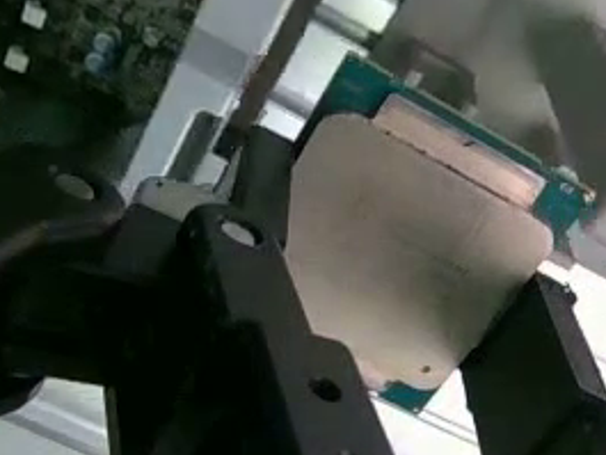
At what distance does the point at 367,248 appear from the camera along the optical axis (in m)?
0.147

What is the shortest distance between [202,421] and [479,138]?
0.230ft

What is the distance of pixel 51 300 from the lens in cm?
10.3

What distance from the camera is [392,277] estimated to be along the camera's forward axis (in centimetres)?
15.0

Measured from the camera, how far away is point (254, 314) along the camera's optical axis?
9.5 centimetres

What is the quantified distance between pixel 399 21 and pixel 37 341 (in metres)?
0.288

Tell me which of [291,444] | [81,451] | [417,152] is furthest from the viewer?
[81,451]

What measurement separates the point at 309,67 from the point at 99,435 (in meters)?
0.245

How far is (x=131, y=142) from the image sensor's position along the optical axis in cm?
31.1

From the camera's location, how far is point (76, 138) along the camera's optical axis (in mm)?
362

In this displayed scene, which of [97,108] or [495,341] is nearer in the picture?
[495,341]

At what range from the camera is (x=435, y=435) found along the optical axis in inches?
18.79

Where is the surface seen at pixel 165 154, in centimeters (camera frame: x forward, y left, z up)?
(24.0, 3.6, 1.9)

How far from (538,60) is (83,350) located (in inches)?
11.81

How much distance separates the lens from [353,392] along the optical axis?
0.295 ft

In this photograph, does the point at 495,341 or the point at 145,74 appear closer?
the point at 495,341

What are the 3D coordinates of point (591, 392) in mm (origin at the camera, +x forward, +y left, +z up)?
(127, -41, -24)

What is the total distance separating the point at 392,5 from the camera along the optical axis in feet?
1.217

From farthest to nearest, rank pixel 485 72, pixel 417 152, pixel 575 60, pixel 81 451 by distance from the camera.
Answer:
1. pixel 81 451
2. pixel 485 72
3. pixel 575 60
4. pixel 417 152

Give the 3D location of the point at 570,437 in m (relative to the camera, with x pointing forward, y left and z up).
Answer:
(0.126, -0.038, -0.030)

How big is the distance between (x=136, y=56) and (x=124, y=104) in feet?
0.071

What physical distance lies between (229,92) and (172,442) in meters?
0.145
